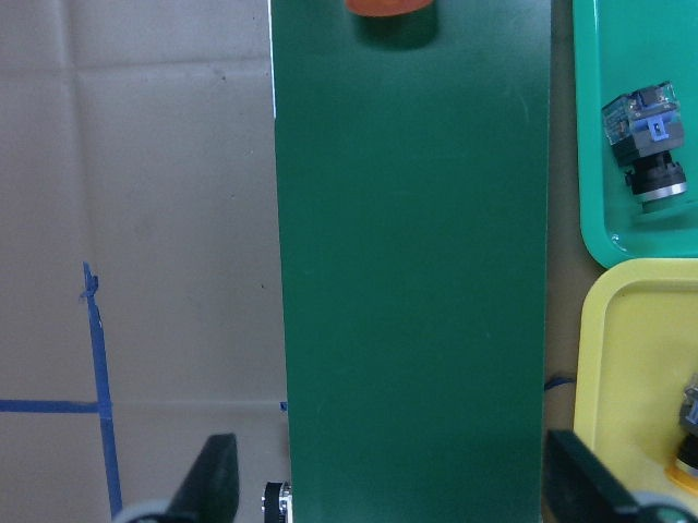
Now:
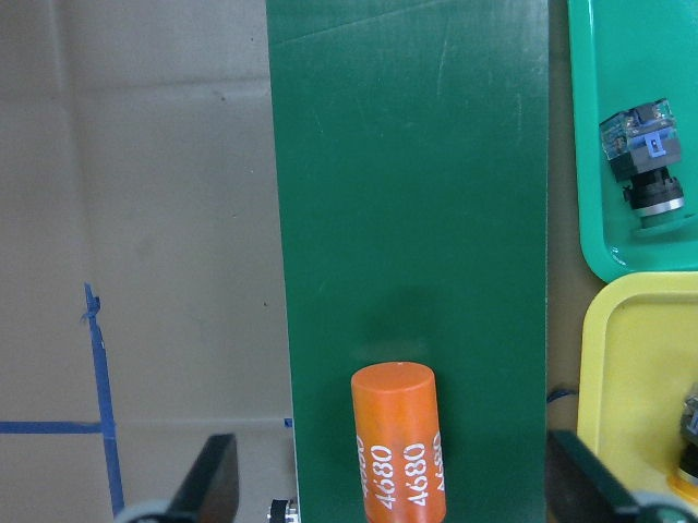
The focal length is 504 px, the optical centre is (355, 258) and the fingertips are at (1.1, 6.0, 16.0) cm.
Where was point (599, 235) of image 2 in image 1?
[599, 221]
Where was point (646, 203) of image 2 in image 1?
[648, 187]
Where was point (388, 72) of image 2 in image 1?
[390, 63]
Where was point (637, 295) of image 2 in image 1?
[637, 282]
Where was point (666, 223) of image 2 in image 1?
[668, 209]
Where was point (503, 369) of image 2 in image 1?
[500, 362]
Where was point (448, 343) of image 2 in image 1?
[444, 334]
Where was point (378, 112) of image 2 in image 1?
[379, 104]
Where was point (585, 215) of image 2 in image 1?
[585, 200]
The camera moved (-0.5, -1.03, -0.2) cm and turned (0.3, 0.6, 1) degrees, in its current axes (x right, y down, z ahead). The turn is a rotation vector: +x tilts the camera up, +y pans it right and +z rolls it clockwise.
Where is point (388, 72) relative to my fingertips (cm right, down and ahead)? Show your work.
Match in image 1: (390, 63)
Lens distortion: small
Corrected for the turn = (390, 63) rotated by (-0.3, -0.6, -1) degrees = (381, 66)
Shift in x = 381 − 388 = -7 px, too small to triangulate
Depth ≈ 27.1 cm
Right of the camera = (x − centre x) × depth ÷ focal length = (388 − 355) × 27.1 ÷ 504 = 1.8 cm
Down from the camera = (y − centre y) × depth ÷ focal length = (72 − 258) × 27.1 ÷ 504 = -10.0 cm
Offset = (right, down, depth) − fingertips = (1.8, -10.0, 27.1) − (1.1, 6.0, 16.0) = (0.7, -16.0, 11.1) cm
Between the fingers? no
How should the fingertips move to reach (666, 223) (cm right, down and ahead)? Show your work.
Match in image 1: (668, 209)
Lens distortion: small, but the parallax is too slight for a reliable depth
Depth ≈ 30.5 cm
Right of the camera = (x − centre x) × depth ÷ focal length = (666 − 355) × 30.5 ÷ 504 = 18.8 cm
Down from the camera = (y − centre y) × depth ÷ focal length = (223 − 258) × 30.5 ÷ 504 = -2.1 cm
Offset = (right, down, depth) − fingertips = (18.8, -2.1, 30.5) − (1.1, 6.0, 16.0) = (17.7, -8.1, 14.5) cm
Between the fingers? no
